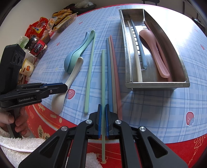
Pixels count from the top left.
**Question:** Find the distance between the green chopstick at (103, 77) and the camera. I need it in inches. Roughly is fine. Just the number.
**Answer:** 6

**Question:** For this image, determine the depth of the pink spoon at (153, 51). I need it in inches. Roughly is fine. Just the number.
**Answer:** 5

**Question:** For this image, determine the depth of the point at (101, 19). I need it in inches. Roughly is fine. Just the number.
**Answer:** 10

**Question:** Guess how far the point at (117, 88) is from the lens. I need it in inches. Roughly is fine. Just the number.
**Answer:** 5

